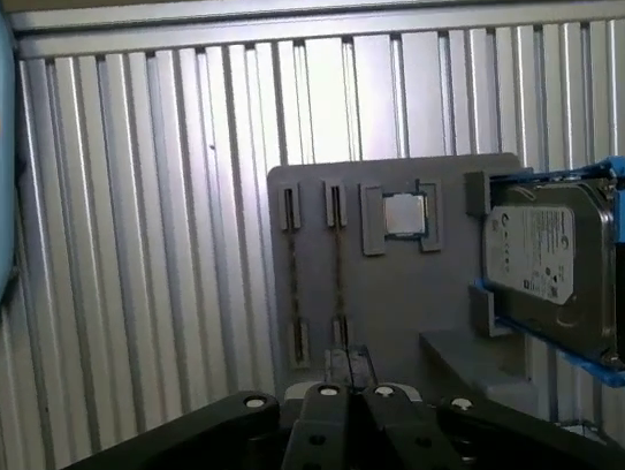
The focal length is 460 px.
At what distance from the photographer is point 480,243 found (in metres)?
0.37

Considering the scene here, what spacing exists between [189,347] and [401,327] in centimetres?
17.8

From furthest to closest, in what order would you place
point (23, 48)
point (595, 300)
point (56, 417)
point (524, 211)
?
point (56, 417) > point (23, 48) > point (524, 211) > point (595, 300)

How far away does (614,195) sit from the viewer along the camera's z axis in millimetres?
224

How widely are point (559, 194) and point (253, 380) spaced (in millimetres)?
271

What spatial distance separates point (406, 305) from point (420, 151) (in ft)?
0.42

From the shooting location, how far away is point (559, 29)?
0.37 metres

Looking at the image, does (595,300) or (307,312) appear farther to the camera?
(307,312)

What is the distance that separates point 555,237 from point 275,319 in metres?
0.22

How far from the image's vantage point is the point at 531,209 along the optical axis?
0.960 feet

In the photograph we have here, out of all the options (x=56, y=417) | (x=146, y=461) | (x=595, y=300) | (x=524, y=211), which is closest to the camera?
(x=146, y=461)

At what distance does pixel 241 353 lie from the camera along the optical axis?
1.257 feet

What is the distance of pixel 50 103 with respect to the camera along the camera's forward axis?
14.34 inches

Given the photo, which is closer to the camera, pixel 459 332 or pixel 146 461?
pixel 146 461

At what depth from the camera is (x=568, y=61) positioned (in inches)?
14.64

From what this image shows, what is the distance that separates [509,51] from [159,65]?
28.4 centimetres

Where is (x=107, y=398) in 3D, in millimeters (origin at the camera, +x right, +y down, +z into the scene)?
(-174, 138, 383)

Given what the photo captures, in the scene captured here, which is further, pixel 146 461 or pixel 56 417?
pixel 56 417

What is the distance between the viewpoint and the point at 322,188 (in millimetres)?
364

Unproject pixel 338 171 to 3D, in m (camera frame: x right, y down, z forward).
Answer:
(0.021, -0.051, 0.365)

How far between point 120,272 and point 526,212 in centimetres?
31.4

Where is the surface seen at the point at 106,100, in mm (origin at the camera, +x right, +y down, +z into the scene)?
(-168, -110, 369)

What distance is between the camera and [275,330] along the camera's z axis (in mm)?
384
